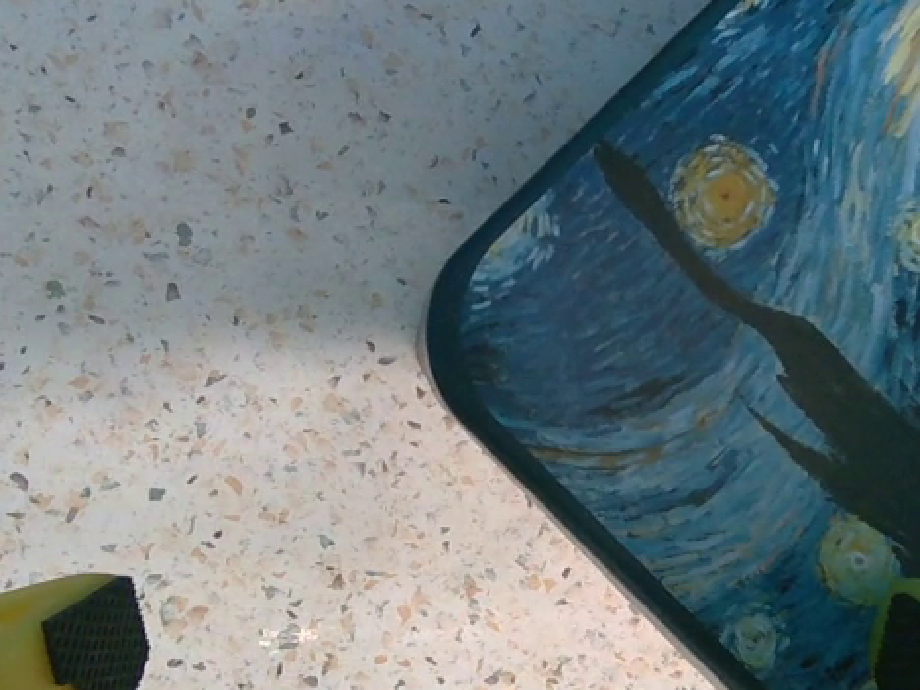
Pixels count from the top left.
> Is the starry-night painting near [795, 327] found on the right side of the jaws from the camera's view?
yep
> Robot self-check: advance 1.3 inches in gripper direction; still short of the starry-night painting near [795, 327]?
nope
